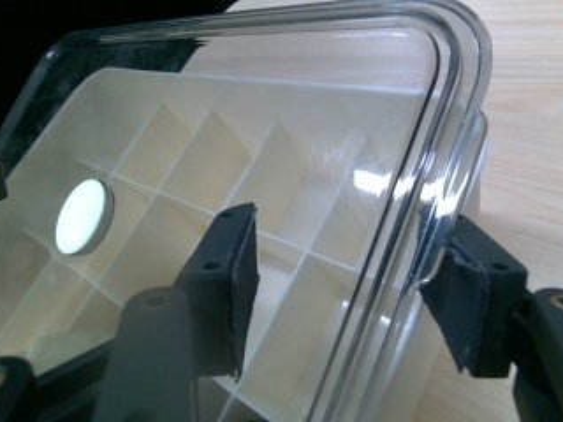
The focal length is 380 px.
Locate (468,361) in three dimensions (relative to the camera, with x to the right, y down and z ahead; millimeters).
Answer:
(38, 30, 74)

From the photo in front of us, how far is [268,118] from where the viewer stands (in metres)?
0.217

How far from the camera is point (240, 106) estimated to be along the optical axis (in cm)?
22.2

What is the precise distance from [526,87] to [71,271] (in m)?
0.290

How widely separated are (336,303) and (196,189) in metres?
0.117

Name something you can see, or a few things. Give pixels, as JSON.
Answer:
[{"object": "disc", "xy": [81, 215]}]

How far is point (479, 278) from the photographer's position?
6.9 cm

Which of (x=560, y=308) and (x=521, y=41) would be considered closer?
(x=560, y=308)

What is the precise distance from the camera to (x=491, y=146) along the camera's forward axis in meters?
0.199

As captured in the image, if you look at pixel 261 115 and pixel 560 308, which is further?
pixel 261 115

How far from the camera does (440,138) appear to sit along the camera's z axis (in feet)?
0.287

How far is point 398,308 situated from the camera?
0.091 m

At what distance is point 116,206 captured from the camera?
0.873 feet

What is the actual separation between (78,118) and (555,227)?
1.022ft

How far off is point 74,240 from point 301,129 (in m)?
0.167

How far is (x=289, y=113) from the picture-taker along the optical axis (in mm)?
200

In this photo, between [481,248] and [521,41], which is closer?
[481,248]

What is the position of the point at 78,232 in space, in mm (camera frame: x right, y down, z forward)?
(-133, 14, 259)
